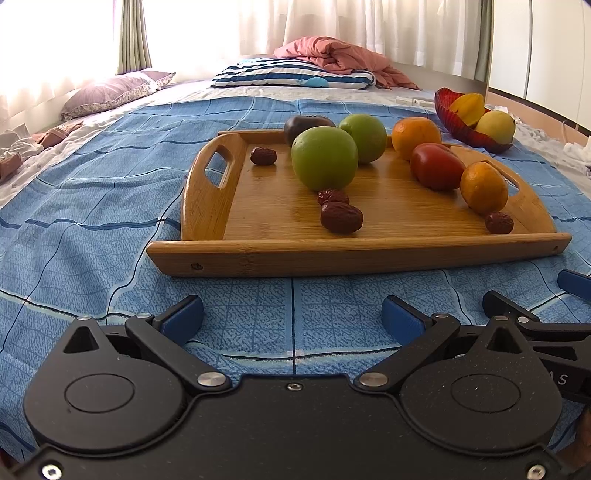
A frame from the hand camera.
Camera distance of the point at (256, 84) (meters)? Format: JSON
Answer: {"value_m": 1.028}
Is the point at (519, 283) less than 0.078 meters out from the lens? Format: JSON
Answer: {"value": false}
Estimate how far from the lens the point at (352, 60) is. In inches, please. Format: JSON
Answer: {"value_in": 39.0}
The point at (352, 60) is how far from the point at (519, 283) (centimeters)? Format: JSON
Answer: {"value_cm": 113.6}
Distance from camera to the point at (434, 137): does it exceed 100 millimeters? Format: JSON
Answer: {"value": true}
